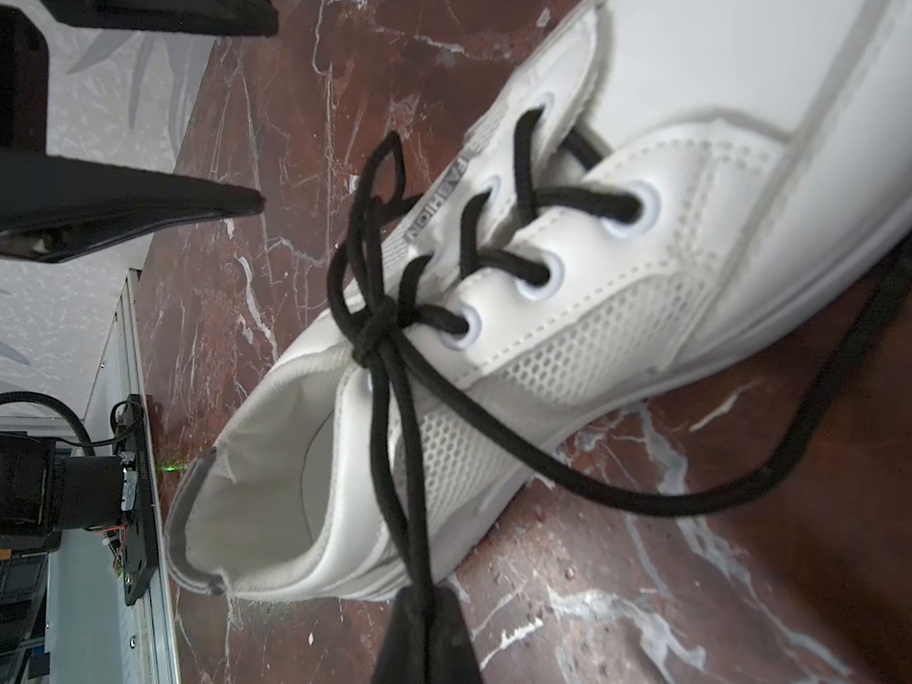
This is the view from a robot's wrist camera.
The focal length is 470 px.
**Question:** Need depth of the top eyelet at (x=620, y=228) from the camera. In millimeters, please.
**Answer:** ~86 mm

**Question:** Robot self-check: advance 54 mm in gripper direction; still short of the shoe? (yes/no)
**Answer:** no

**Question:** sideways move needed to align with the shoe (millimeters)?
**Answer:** right by 54 mm

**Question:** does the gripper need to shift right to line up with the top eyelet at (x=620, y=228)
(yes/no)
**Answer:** yes

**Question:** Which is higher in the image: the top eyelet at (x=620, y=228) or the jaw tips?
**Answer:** the top eyelet at (x=620, y=228)

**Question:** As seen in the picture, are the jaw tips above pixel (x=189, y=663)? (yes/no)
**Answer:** yes

